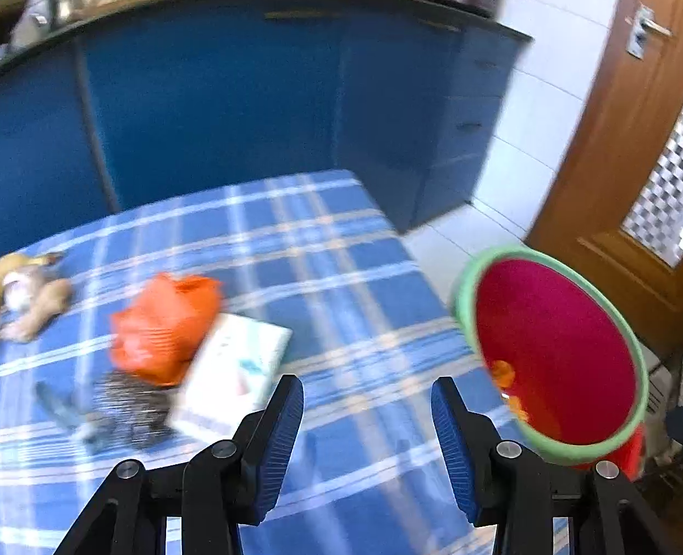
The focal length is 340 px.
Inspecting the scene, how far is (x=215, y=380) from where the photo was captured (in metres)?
0.19

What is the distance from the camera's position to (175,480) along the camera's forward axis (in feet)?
0.22

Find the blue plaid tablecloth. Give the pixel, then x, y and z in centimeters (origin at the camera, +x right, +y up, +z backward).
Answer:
(322,262), at (-1.7, 1.3, -29.8)

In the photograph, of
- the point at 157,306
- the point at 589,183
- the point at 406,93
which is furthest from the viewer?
the point at 589,183

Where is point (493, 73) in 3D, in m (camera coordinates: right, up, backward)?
(0.475, 0.679, -0.885)

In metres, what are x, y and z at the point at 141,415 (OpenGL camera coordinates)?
(-0.116, -0.075, -0.157)

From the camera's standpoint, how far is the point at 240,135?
0.55 m

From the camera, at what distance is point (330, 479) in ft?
0.57

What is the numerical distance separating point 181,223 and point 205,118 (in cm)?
26.4

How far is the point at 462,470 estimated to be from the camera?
7.2cm

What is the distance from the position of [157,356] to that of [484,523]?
8.07 inches

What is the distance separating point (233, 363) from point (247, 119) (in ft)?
1.58

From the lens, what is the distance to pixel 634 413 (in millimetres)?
218

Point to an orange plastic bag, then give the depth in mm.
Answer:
(163, 324), 194 mm

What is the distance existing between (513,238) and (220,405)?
4.406 feet

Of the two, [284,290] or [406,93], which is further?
[406,93]

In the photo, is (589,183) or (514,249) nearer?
(514,249)

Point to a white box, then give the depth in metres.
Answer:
[231, 377], 0.196 metres

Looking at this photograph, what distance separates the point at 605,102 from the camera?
0.66m

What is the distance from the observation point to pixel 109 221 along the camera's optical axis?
32.6cm

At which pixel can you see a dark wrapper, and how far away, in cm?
[124, 409], 15.5 cm
